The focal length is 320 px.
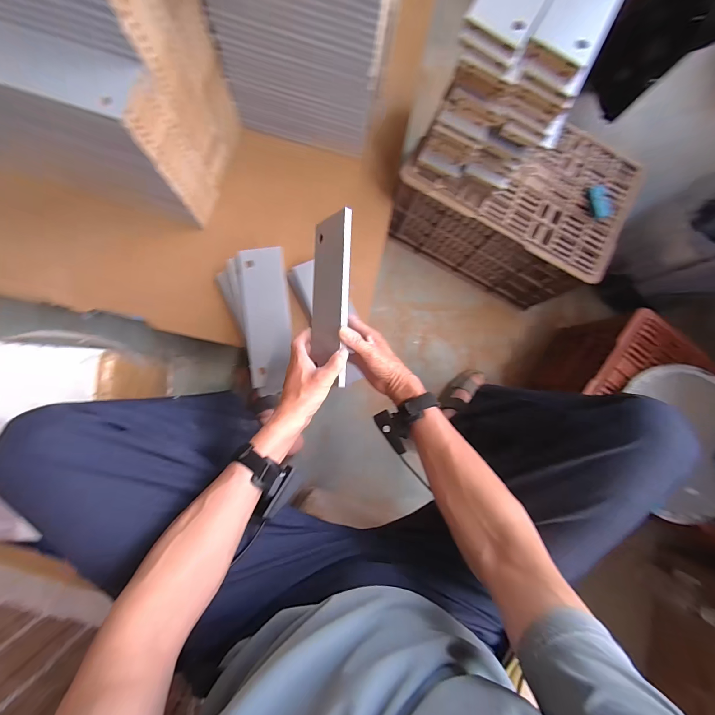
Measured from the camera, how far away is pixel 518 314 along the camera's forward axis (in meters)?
0.86

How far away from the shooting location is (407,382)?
480mm

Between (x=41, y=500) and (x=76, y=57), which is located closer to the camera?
(x=41, y=500)

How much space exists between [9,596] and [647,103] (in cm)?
196.7

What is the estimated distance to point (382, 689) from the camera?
0.751 feet

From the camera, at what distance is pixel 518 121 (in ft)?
1.60

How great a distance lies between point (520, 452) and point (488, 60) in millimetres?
561

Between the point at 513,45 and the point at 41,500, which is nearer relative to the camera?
the point at 41,500

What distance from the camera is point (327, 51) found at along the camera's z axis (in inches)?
20.71

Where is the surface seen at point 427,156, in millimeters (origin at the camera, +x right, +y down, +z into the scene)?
(134, -383, 607)

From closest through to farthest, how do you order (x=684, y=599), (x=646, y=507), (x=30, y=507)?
(x=30, y=507)
(x=646, y=507)
(x=684, y=599)

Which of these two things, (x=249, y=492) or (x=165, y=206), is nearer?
(x=249, y=492)

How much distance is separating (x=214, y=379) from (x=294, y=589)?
522 millimetres

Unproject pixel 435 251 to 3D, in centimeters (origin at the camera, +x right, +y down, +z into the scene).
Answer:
(20.3, -27.6, 82.8)

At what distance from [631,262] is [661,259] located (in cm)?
8.0

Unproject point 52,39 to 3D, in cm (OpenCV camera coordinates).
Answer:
(-46.6, -48.6, 48.6)

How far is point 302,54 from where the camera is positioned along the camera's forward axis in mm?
543

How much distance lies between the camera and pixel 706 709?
2.190ft

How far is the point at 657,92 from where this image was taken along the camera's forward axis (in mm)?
942

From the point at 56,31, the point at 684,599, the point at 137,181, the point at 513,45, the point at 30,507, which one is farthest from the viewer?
the point at 684,599

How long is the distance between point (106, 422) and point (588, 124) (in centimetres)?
116.4

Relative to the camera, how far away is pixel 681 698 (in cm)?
70.8

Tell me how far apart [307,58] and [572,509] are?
791mm
